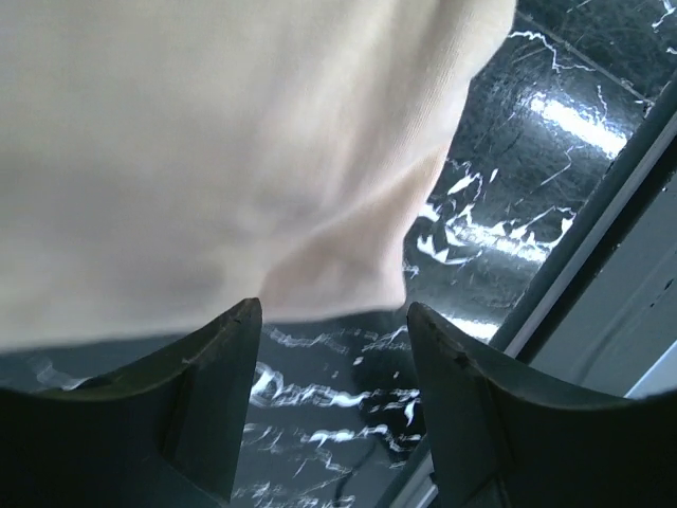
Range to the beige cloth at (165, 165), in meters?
0.117 m
